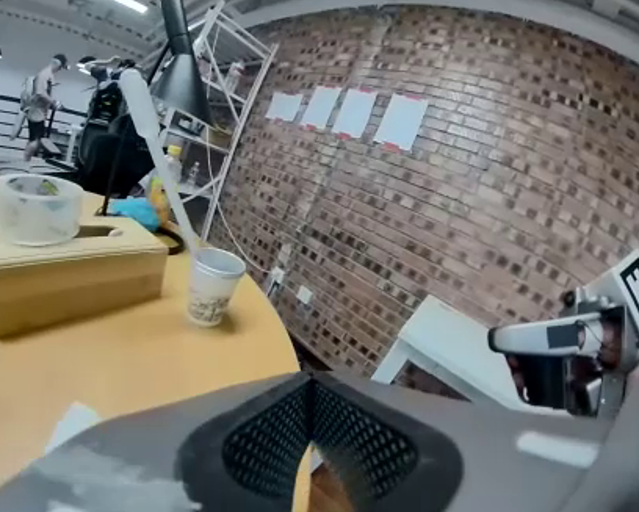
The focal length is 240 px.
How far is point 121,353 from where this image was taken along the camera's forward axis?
19.8 cm

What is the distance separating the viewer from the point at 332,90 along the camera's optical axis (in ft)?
4.441

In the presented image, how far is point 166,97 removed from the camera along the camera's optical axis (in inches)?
13.53

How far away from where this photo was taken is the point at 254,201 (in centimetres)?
171.0

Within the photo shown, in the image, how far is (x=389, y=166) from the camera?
118.2cm

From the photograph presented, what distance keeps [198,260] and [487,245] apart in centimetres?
112.2

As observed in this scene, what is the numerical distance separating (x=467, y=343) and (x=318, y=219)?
101.3cm

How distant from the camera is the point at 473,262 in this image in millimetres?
975

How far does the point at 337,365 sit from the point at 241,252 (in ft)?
3.529

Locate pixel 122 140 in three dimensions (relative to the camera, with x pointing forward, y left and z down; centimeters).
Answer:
(36.8, 40.2, -24.2)

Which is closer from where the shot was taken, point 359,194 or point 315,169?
point 359,194

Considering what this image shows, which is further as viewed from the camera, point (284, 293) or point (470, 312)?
point (284, 293)

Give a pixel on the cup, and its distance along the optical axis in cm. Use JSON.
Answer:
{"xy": [213, 285], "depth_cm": 28.2}

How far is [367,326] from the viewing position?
4.076 feet

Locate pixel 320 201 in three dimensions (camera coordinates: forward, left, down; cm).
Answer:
(140.4, -0.7, -33.0)

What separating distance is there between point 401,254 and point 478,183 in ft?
1.614

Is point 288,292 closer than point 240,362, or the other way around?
point 240,362

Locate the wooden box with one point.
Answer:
(69, 273)

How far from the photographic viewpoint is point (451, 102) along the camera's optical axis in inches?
39.27

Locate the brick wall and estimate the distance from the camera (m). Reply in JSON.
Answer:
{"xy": [469, 160], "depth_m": 0.974}
